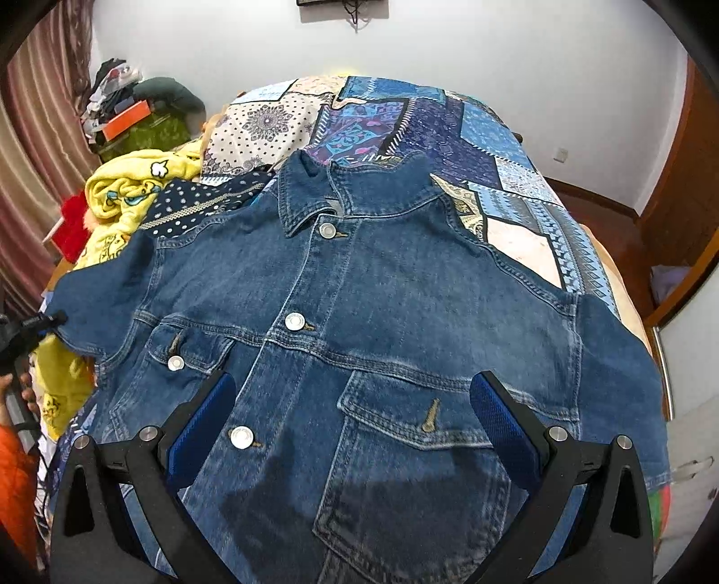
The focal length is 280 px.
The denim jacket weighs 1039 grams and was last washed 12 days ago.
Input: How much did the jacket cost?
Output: The photo can't tell.
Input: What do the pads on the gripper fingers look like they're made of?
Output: They look like blue textured rubber or soft plastic.
Input: How far from the camera would you say the crumpled blanket at <130, 189> is, in mm? Reply in plain English.
Output: In camera coordinates, the crumpled blanket at <130, 189> has a depth of 377mm.
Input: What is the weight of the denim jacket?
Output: The denim jacket weighs 1039 grams.
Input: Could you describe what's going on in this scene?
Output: A blue denim jacket is spread out on a bed with a patchwork-patterned cover, and two dark gripper fingers with blue pads reach in from the bottom. Yellow fabric and a pile of belongings sit to the left near a curtain, with a pale wall behind the bed. Someone's hand and orange sleeve show at the left edge, beside another dark device.
